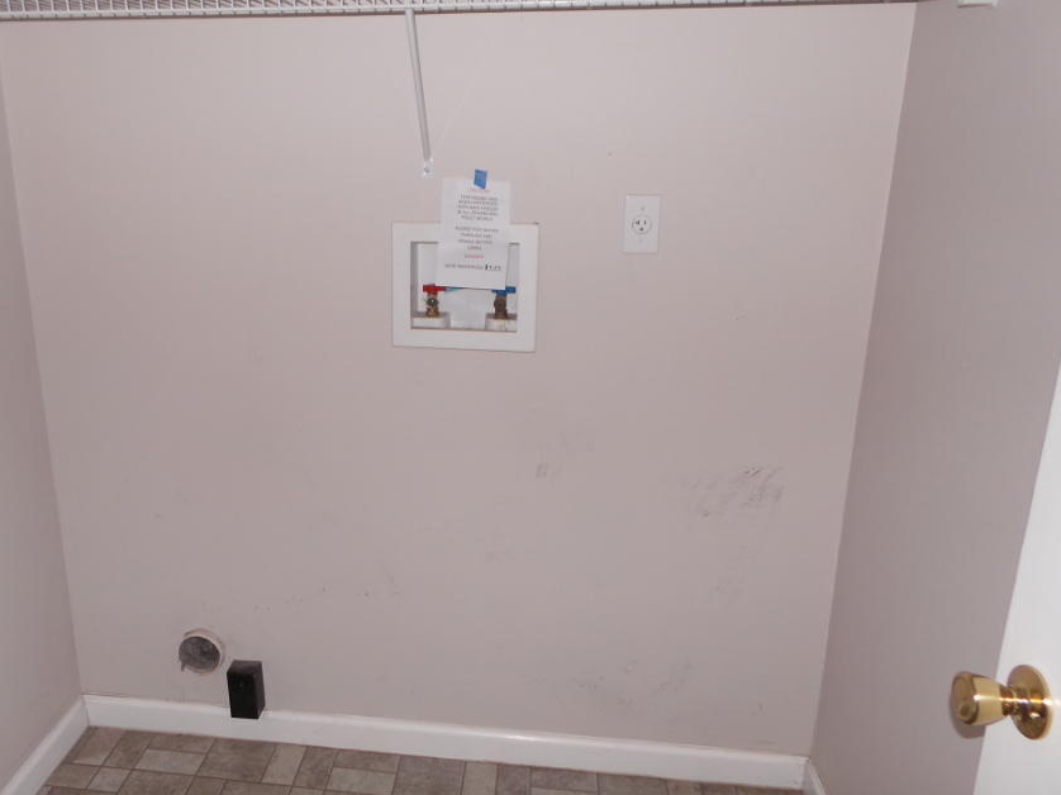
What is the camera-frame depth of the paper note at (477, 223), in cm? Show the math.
Edges: (477, 170), (471, 289)
Physical size across the view ≈ 24.3 cm
Size in pixels = √((477 - 471)² + (289 - 170)²) = 119 px
Focal length ≈ 860 px
Depth = focal length × physical size / size in pixels = 860 × 24.3 / 119 = 175.6 cm
